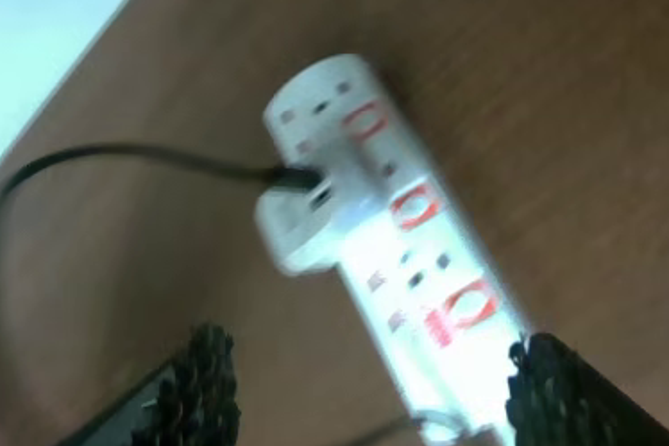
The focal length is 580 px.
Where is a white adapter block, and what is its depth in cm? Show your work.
Position in the image: (378, 224)
Edges: (281, 88), (482, 429)
Apparent size = sqrt((482 - 281)**2 + (429 - 88)**2) = 396 px
True size ~ 20.9 cm
Depth = focal length * true size / apparent size = 580 * 20.9 / 396 = 30.6 cm
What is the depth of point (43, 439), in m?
0.47
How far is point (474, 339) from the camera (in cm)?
26.6
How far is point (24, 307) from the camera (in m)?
0.51
